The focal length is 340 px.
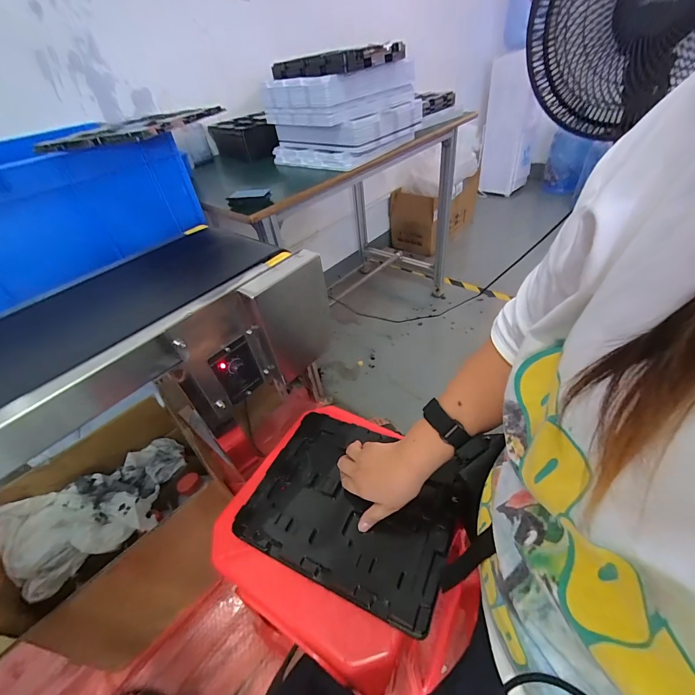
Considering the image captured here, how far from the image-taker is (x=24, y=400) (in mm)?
329

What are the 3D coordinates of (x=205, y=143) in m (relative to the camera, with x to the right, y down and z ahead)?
(-0.413, -0.596, 1.012)

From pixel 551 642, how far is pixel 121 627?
2.754 ft

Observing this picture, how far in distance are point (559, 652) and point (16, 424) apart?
481 mm

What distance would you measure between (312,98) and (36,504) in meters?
1.096

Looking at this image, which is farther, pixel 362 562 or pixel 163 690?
pixel 163 690

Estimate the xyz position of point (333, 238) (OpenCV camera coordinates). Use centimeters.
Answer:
(-7.3, -56.4, 177.4)

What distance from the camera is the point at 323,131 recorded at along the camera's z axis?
861 mm

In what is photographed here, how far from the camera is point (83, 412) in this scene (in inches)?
13.99

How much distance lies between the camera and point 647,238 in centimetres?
17.4

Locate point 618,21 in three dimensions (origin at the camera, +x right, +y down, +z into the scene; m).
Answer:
(0.418, -0.501, 0.528)

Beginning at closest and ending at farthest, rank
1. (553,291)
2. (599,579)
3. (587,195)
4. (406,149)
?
(599,579) → (587,195) → (553,291) → (406,149)

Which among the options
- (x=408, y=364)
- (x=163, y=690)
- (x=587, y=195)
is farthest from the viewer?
(x=408, y=364)

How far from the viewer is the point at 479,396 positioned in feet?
1.189

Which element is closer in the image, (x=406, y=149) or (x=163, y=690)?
(x=163, y=690)

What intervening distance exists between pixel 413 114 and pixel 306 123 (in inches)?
12.80

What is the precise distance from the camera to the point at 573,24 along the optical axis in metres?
0.556

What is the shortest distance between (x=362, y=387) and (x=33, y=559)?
3.232ft

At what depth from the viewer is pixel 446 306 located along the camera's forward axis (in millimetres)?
1665

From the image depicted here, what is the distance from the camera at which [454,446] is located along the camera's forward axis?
0.377 meters

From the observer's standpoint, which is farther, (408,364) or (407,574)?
(408,364)

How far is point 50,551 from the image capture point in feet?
2.157

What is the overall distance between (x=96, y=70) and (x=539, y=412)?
1.189 meters
